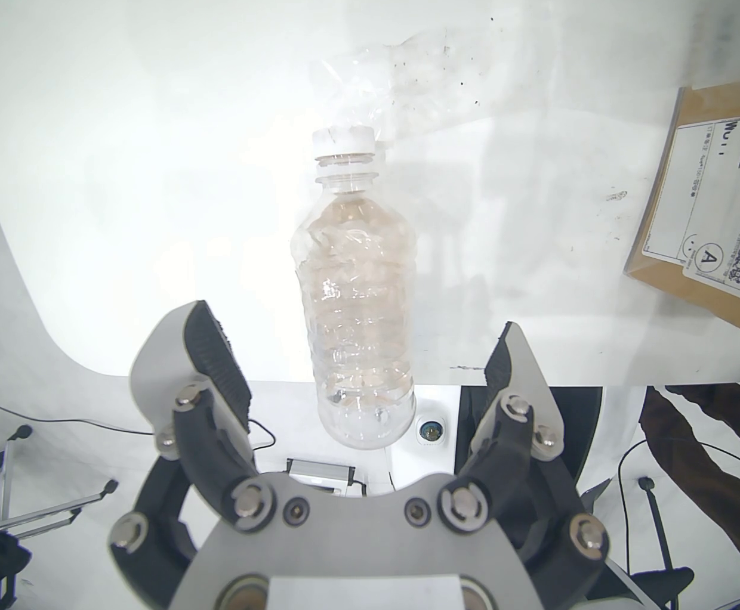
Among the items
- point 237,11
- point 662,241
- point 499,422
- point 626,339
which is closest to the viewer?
point 499,422

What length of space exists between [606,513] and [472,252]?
1.81m

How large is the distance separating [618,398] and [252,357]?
2.450 feet

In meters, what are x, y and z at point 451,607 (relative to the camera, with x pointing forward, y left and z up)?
(0.043, -0.014, -0.051)

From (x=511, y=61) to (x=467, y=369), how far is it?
0.654 feet

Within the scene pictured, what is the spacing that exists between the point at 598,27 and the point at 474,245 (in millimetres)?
131

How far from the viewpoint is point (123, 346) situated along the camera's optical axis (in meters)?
0.23

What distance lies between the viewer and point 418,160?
16.8cm

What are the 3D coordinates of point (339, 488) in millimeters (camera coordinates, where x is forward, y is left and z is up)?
(1087, 118, -722)

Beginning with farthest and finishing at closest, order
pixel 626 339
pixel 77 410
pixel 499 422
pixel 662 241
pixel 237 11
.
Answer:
pixel 77 410 > pixel 626 339 > pixel 662 241 > pixel 237 11 > pixel 499 422

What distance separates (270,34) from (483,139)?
0.422 ft

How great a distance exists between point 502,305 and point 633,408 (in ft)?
2.23

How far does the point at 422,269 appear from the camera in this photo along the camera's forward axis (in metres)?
0.20

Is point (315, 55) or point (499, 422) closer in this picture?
point (499, 422)

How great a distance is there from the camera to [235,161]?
169 millimetres

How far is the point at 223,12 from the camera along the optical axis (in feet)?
0.45

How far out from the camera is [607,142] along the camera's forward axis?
0.16 m

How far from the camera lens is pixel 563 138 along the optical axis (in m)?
0.16

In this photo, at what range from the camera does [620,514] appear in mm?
1261

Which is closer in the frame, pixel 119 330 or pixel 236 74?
pixel 236 74

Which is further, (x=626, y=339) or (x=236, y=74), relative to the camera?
(x=626, y=339)

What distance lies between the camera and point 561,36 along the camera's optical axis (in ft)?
0.46

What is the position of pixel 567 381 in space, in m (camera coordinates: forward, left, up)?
(0.235, -0.164, -0.064)
